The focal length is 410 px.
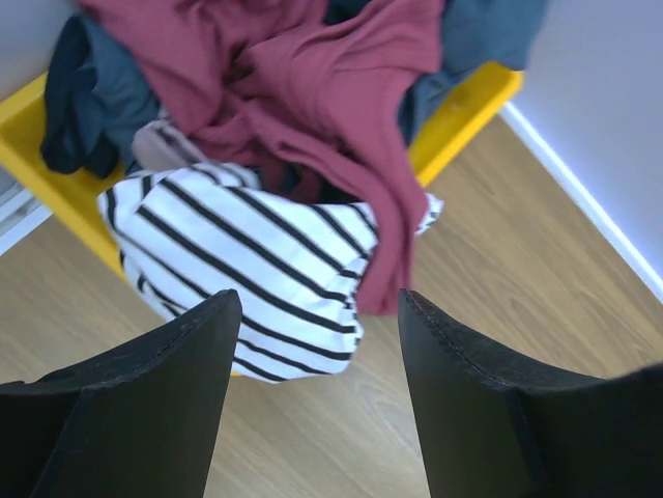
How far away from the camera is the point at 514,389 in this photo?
0.06 m

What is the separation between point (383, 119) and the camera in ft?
0.96

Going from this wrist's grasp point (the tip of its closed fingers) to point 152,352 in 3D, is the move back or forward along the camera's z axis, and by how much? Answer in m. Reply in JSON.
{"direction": "back", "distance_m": 0.061}

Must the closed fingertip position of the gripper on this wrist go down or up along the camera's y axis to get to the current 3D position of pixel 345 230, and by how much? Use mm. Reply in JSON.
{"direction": "up", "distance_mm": 31}

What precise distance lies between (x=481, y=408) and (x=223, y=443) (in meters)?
0.32

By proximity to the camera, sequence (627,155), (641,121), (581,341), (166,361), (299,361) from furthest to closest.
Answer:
(581,341)
(627,155)
(641,121)
(299,361)
(166,361)

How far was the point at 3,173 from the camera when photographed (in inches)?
12.34

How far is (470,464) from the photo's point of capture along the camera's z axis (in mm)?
76

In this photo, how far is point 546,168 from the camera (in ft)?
1.46

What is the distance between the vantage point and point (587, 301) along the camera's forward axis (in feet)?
1.45

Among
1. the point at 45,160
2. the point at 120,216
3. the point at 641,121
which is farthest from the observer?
the point at 641,121

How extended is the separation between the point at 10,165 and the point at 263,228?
0.19 m

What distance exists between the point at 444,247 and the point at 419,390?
30.1 cm

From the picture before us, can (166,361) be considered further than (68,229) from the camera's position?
No

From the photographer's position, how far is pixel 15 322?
0.31 metres

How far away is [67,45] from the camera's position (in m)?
0.27

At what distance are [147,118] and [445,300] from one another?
304mm

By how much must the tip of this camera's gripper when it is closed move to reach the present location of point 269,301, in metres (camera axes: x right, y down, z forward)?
(-0.030, 0.010, 0.079)

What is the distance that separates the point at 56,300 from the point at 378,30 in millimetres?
321

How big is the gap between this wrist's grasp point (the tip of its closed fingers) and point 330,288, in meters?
0.10

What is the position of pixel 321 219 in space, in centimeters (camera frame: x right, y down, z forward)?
(-0.7, -2.0, 23.0)

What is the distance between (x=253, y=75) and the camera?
0.963 ft

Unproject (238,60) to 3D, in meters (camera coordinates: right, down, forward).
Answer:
(-0.071, -0.143, 0.297)

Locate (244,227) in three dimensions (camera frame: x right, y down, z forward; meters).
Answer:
(-0.047, -0.014, 0.214)

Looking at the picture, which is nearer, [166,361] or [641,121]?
[166,361]

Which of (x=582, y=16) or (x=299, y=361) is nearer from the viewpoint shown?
(x=299, y=361)

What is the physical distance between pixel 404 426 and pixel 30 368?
0.32 m
